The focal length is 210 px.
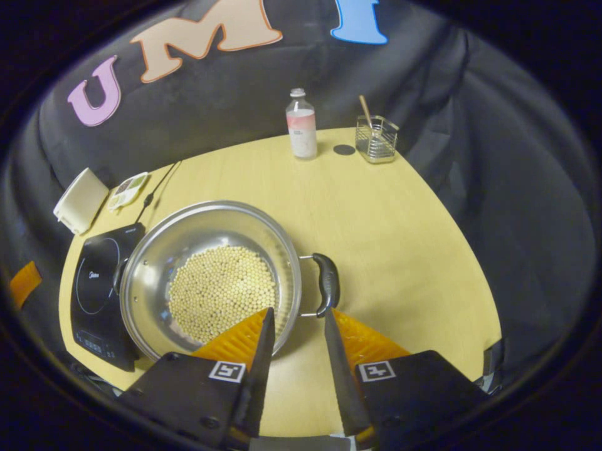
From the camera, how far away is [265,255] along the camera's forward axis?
0.292 m

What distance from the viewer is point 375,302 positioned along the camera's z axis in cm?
24.2

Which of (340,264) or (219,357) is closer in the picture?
(219,357)

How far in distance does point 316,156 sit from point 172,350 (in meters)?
0.525

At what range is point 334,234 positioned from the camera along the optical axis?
31.8cm

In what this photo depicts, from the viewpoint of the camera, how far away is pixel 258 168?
456mm

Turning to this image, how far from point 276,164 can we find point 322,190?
151 mm

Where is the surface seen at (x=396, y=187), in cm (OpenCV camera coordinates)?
(19.8, -9.0, 37.7)

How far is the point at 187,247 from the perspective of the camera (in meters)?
0.307

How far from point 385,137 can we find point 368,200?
0.603 ft

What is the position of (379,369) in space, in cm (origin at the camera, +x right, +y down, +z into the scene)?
(3.3, 6.8, 5.9)

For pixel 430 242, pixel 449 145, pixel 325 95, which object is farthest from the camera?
pixel 449 145

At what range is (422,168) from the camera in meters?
0.692

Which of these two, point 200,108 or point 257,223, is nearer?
point 257,223

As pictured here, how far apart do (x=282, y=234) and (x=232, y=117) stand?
45.0 cm

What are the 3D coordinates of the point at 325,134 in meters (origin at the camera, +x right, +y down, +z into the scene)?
(0.072, -0.306, 0.541)

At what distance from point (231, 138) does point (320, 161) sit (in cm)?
29.0

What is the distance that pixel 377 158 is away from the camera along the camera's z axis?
0.416 metres

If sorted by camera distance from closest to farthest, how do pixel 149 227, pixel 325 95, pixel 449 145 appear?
1. pixel 149 227
2. pixel 325 95
3. pixel 449 145

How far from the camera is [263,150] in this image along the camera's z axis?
1.665 feet

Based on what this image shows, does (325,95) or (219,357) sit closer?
(219,357)

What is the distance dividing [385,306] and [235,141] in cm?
60.1

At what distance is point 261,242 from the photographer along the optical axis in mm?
289
